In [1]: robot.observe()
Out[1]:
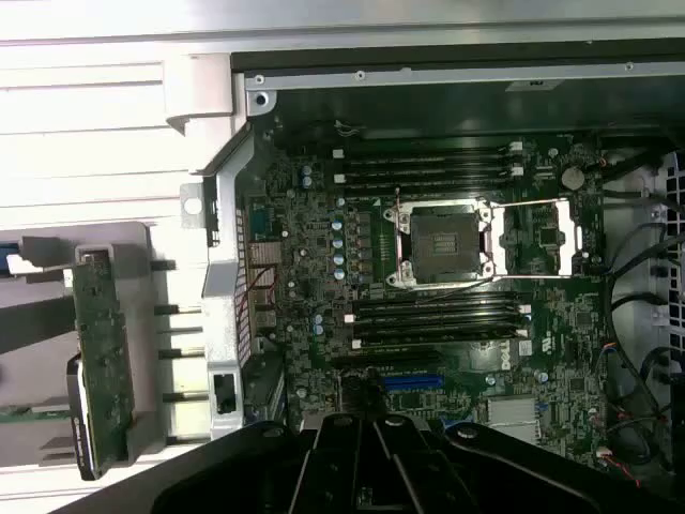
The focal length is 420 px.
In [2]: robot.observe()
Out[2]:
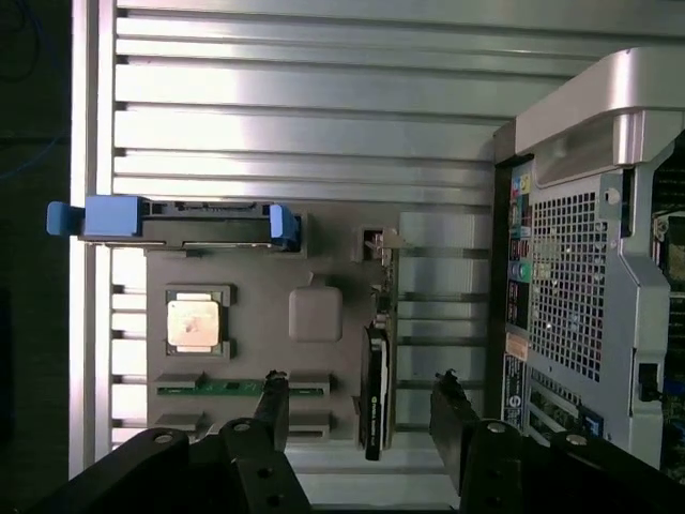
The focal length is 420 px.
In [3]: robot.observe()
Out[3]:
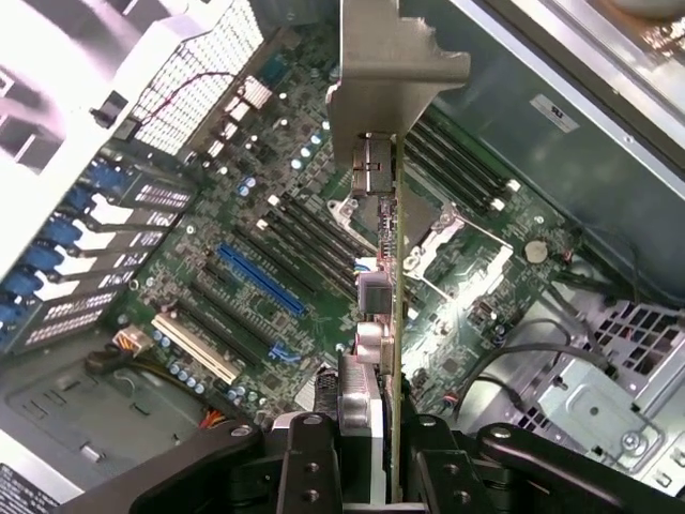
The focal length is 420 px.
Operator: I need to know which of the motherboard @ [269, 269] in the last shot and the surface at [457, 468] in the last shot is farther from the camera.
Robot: motherboard @ [269, 269] in the last shot
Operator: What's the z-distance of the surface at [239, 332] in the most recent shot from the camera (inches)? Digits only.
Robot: 14.5
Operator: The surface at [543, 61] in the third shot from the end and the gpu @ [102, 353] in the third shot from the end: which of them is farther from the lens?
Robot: gpu @ [102, 353] in the third shot from the end
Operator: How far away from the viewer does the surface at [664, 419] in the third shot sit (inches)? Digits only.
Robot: 11.4
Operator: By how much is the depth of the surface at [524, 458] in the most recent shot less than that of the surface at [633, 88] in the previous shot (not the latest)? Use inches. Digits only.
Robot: 4.6
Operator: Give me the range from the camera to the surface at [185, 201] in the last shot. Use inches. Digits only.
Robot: 13.6
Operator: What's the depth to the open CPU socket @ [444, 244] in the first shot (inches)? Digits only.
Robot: 14.1
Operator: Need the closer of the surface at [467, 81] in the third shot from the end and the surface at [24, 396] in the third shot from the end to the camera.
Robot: surface at [467, 81] in the third shot from the end
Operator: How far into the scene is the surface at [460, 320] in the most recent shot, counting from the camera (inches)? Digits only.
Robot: 14.4
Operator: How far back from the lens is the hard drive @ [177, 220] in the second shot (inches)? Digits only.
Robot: 8.5
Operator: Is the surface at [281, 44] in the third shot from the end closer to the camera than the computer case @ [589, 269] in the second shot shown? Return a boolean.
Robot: false
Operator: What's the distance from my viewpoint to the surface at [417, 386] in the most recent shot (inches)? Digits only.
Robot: 14.5
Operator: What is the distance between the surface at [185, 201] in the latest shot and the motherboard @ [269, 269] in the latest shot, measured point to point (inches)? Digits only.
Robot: 3.5
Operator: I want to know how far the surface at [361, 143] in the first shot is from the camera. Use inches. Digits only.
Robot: 13.8
